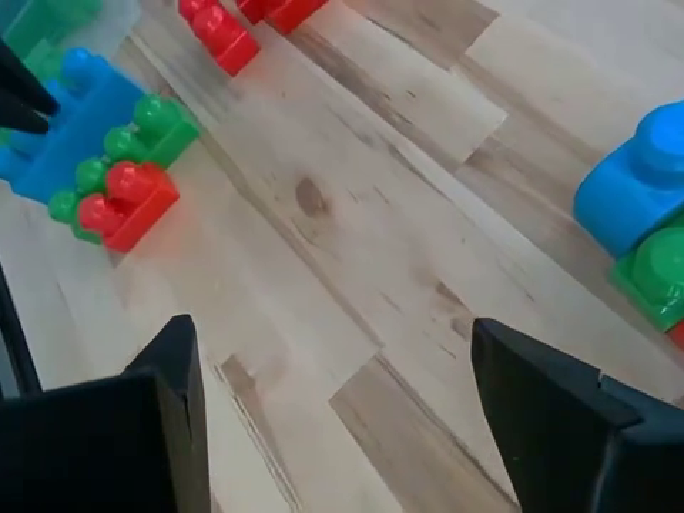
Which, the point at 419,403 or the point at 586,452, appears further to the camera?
the point at 419,403

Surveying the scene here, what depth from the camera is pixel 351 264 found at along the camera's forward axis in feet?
0.86

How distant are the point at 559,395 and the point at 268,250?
9.25 inches

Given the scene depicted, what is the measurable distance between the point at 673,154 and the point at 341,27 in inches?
9.05

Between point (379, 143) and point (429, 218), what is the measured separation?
6.0cm

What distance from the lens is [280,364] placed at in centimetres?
26.6

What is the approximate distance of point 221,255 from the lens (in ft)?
1.01

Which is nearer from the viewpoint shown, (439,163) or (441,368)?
(441,368)

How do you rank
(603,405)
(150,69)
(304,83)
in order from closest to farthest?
(603,405)
(304,83)
(150,69)

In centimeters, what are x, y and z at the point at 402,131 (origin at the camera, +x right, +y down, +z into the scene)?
(3.6, -7.3, 27.0)

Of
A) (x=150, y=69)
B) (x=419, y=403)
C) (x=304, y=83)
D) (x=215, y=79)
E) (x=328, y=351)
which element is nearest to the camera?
(x=419, y=403)

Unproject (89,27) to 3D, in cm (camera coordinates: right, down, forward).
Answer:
(-22.7, -20.5, 41.5)

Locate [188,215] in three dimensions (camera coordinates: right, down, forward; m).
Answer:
(-0.109, -0.029, 0.331)

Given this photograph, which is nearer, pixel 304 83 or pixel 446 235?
pixel 446 235

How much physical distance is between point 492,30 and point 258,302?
210mm

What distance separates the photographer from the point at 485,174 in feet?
0.79

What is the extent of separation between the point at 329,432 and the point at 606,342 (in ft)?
0.46

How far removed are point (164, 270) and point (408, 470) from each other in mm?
212

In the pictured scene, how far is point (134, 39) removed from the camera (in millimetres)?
424

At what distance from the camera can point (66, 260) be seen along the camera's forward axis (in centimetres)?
38.1

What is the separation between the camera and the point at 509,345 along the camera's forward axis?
0.09 metres

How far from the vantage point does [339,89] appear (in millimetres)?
300

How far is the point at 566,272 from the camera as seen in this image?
211 mm
